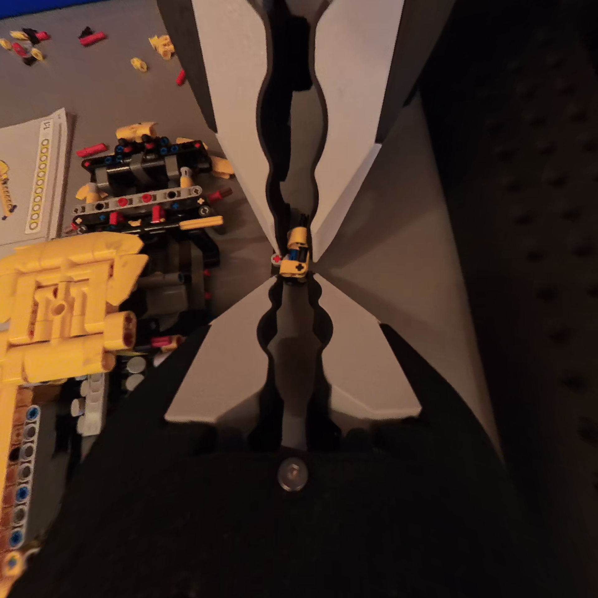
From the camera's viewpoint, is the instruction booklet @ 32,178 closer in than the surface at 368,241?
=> no
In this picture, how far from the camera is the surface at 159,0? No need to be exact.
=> 3 inches
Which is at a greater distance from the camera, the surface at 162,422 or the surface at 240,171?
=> the surface at 240,171
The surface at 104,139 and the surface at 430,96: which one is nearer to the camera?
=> the surface at 430,96
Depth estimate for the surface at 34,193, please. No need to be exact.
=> 8 inches
